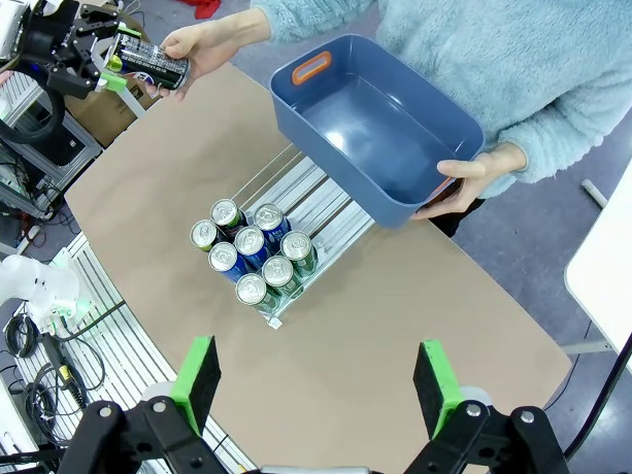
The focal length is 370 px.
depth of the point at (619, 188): 0.74 m
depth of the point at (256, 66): 2.03 m
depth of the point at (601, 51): 0.34 m
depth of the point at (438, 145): 0.57 m
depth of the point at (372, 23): 2.10 m
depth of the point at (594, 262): 0.69 m
